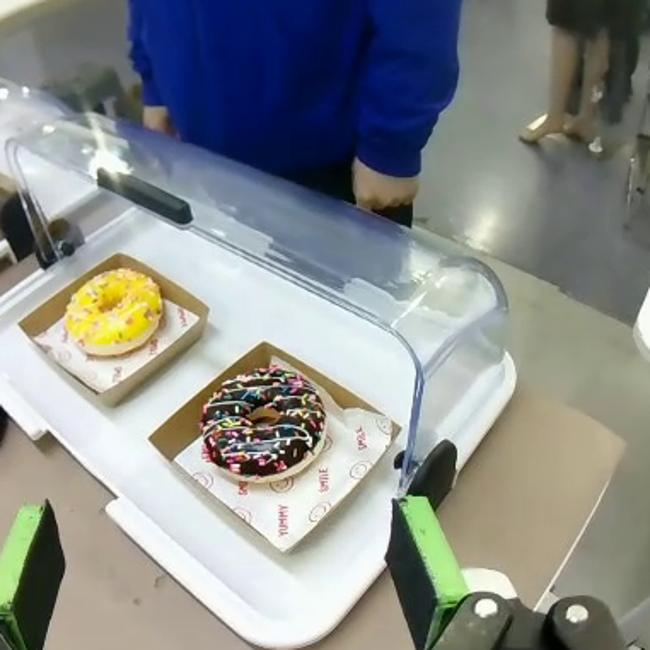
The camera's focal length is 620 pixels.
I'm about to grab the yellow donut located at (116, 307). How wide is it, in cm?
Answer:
Around 9.0 cm.
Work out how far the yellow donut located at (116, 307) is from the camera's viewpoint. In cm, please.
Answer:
Around 55.1 cm.
